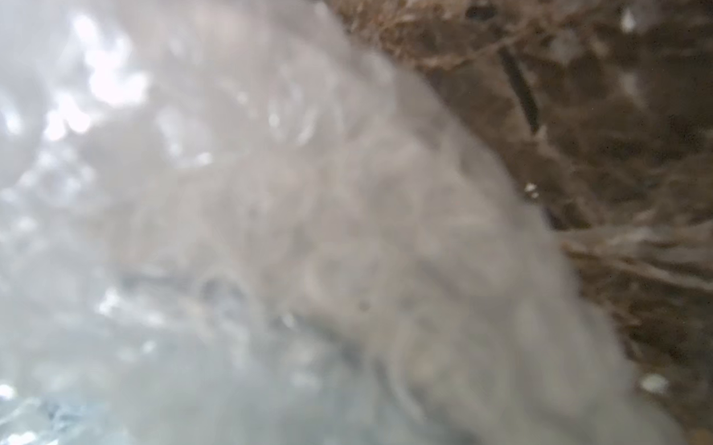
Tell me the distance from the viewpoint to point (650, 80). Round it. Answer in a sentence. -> The depth is 7 cm.
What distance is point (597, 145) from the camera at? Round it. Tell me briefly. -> 8 cm from the camera.
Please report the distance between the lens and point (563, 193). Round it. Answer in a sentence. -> I'd estimate 8 cm.
